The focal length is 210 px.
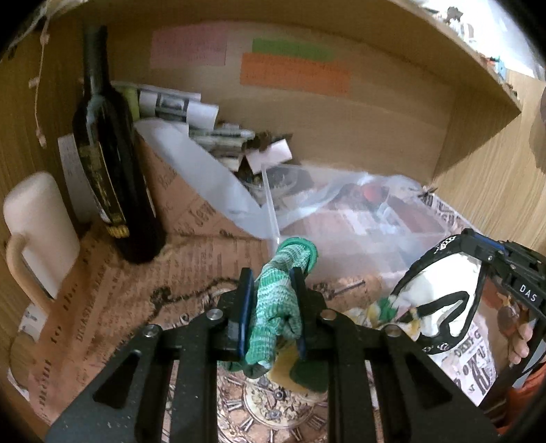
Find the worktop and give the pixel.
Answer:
[109, 301]

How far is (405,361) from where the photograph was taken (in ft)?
0.16

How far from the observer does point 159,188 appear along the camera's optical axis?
239mm

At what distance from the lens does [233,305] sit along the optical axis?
8.5 centimetres

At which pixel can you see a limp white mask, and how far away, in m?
[442,301], 0.122 m

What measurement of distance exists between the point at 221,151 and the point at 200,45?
22.2 cm

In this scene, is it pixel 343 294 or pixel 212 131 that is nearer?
pixel 343 294

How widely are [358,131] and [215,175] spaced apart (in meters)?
0.31

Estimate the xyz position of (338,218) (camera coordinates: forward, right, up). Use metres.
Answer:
(0.351, 0.113, 0.004)

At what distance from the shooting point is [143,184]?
8.30 inches

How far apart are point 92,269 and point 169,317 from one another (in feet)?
0.43

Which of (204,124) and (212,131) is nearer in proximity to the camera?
(204,124)

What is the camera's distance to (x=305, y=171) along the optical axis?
1.051ft

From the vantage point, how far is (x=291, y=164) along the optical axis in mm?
428

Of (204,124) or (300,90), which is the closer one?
(204,124)

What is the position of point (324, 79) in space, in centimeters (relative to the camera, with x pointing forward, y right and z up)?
(32.7, 9.7, 26.7)

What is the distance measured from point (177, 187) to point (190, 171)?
3.7 cm

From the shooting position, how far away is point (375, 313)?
0.15 meters

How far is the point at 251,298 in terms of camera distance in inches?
3.71
